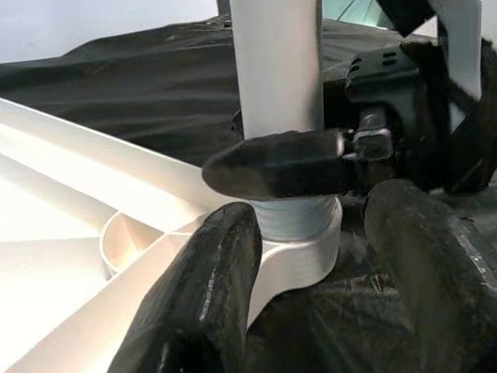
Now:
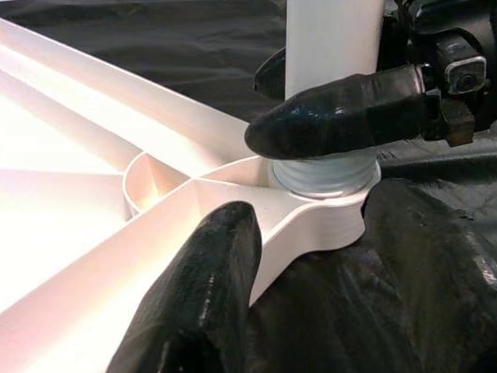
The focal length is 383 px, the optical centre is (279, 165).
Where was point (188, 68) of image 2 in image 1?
[156, 120]
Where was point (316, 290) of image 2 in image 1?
[284, 326]
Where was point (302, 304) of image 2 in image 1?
[271, 342]
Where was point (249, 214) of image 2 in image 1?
on the gripper
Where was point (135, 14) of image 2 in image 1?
[102, 71]
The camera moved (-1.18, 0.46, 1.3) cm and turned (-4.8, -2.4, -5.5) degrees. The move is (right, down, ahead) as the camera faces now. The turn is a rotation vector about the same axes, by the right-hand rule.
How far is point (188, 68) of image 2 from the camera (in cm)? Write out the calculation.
Same point in image 1: (156, 120)
Lens distortion: small
Corrected for the turn = (156, 120) rotated by (4.8, 2.4, 5.5) degrees = (178, 77)
Shift in x = 178 − 188 = -10 px
Pixels from centre = 178 − 279 = -101 px
Depth = (focal length × move right − pixels from centre × move ahead) ÷ shift = (383 × (-1.18) − (-101) × 1.3) ÷ (-10) = (-451.94 − (-131.3)) ÷ (-10) = -320.64 ÷ (-10) = 32.1 cm
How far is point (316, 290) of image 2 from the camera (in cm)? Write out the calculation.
Same point in image 1: (284, 326)
Lens distortion: small
Corrected for the turn = (284, 326) rotated by (4.8, 2.4, 5.5) degrees = (286, 290)
Shift in x = 286 − 316 = -30 px
Pixels from centre = 286 − 279 = 7 px
Depth = (focal length × move right − pixels from centre × move ahead) ÷ shift = (383 × (-1.18) − 7 × 1.3) ÷ (-30) = (-451.94 − 9.1) ÷ (-30) = -461.04 ÷ (-30) = 15.4 cm
